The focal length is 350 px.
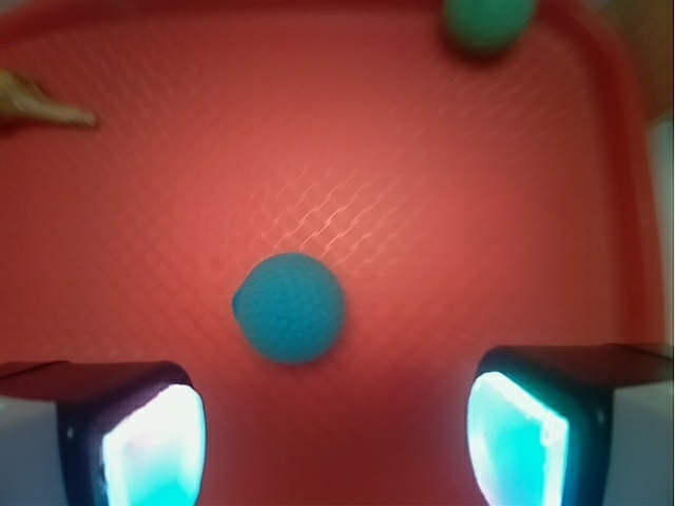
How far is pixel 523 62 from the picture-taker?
6.61 inches

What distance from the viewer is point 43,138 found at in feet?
0.538

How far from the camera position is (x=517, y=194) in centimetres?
16.2

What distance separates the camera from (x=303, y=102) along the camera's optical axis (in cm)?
16.6

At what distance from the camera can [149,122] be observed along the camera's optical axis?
165 millimetres

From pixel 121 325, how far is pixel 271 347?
8.0 cm

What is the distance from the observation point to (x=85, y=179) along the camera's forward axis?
0.532ft

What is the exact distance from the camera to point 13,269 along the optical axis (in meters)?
0.158

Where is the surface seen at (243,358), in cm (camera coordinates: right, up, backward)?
(-3.5, -4.5, -15.5)

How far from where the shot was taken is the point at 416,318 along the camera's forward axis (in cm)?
15.6

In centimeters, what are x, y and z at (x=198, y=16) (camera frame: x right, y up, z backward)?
(-6.3, 12.4, -17.0)

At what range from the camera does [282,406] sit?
0.153 metres

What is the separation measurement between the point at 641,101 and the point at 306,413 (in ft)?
0.708

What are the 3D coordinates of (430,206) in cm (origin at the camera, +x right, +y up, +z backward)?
(5.1, 2.4, -16.1)

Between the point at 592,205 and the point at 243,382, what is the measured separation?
0.186 meters

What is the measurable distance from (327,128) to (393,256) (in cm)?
6.8

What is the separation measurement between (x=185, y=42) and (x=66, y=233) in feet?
0.364

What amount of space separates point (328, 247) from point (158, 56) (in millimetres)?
129
